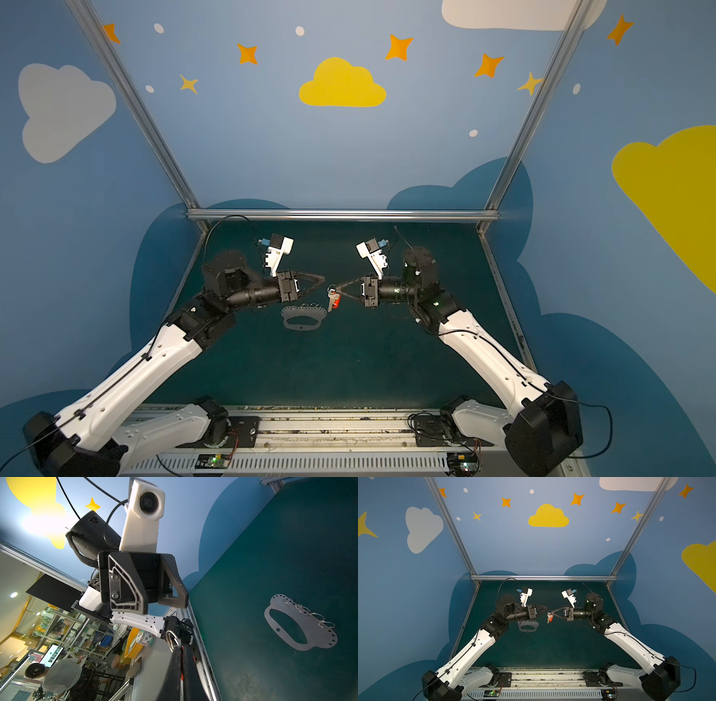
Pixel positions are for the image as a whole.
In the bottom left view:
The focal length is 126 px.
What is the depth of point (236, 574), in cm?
54.5
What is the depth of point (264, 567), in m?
0.455
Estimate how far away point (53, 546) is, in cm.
60.8
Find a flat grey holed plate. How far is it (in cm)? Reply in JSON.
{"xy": [320, 638], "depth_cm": 26.2}
